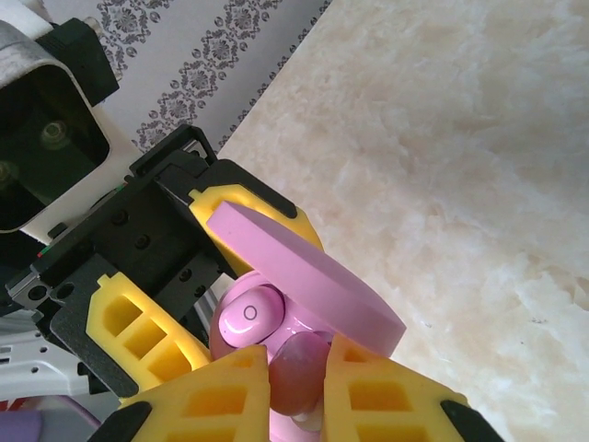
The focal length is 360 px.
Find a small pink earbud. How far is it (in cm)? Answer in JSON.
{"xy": [254, 315], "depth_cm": 10.5}
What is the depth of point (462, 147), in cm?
36.3
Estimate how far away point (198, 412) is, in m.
0.069
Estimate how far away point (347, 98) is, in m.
0.481
